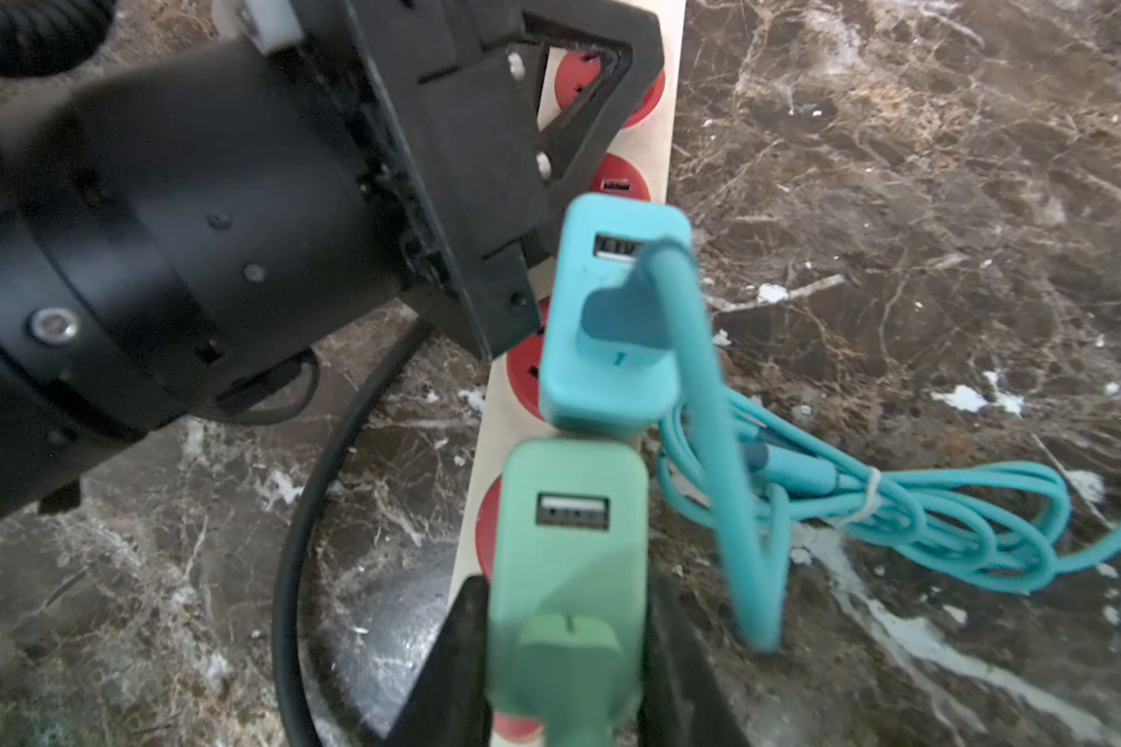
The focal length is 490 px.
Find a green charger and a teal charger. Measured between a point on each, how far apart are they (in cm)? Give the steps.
Green charger: at (568, 587), depth ≈ 7.7 cm
Teal charger: at (607, 377), depth ≈ 8.7 cm
Offset in the image plane ≈ 3.1 cm
Depth offset = 8.7 − 7.7 = 1.0 cm
Total distance = √(offset in the image plane² + depth offset²) = √(3.1² + 1.0²) = 3.3 cm
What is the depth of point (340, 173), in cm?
8.8
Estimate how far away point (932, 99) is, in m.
0.179
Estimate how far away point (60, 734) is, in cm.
16.0
